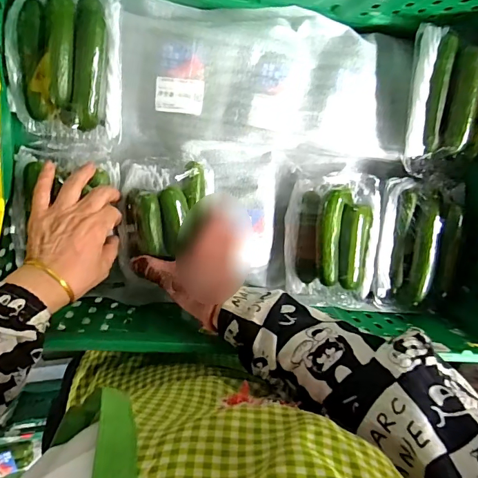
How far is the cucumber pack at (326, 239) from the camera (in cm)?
54.6
